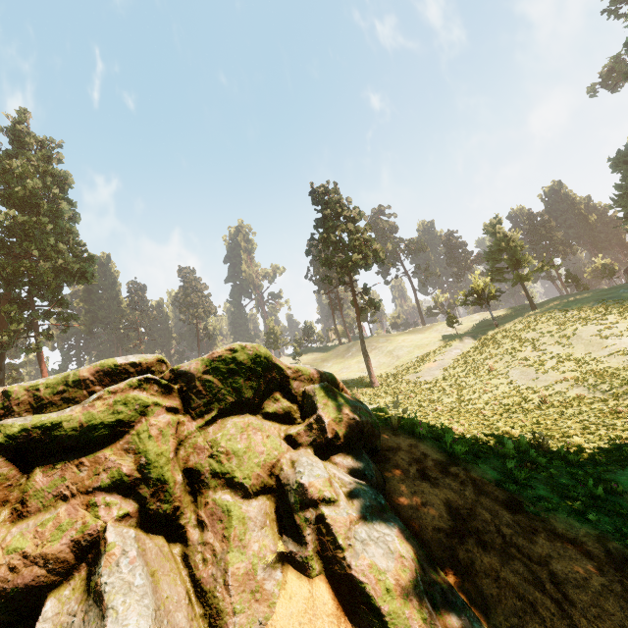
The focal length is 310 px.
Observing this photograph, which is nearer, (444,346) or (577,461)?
(577,461)

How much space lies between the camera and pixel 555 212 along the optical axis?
234ft

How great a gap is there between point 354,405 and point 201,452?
3.02 m

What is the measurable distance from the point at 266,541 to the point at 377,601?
5.15 feet

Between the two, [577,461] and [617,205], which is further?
[617,205]

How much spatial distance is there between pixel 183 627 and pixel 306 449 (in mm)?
2722

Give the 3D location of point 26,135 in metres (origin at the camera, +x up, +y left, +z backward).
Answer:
(22.53, 36.31, -39.72)

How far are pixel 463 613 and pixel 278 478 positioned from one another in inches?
111

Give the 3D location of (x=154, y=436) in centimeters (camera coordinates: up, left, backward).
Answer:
(-178, 232, -456)

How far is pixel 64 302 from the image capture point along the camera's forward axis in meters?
38.2

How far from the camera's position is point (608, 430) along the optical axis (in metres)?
12.1

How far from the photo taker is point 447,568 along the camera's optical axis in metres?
4.38

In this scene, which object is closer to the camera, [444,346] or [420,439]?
[420,439]

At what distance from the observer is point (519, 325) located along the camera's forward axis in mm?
31625

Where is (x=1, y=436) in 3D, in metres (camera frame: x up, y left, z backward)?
(-1.63, 4.16, -4.18)

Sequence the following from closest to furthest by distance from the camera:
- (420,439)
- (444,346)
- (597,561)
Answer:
1. (597,561)
2. (420,439)
3. (444,346)

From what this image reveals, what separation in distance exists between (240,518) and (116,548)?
148 centimetres

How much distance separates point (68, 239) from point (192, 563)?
51014 mm

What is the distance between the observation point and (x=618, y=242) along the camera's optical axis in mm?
66125

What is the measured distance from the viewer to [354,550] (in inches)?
156

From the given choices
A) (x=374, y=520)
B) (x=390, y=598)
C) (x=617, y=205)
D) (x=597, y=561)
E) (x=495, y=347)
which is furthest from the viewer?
(x=617, y=205)

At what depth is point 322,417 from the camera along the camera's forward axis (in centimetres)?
579

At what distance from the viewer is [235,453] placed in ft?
16.3
